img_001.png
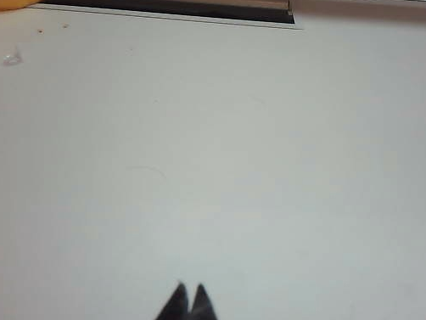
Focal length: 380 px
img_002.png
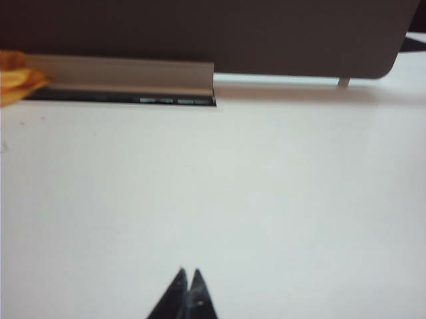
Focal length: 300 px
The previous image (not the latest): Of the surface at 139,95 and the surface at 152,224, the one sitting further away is the surface at 139,95.
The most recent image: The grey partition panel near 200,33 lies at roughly 614 millimetres from the camera.
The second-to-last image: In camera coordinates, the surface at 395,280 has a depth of 230 millimetres.
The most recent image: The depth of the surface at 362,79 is 775 millimetres.
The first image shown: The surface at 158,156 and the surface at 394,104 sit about 241 millimetres from each other.
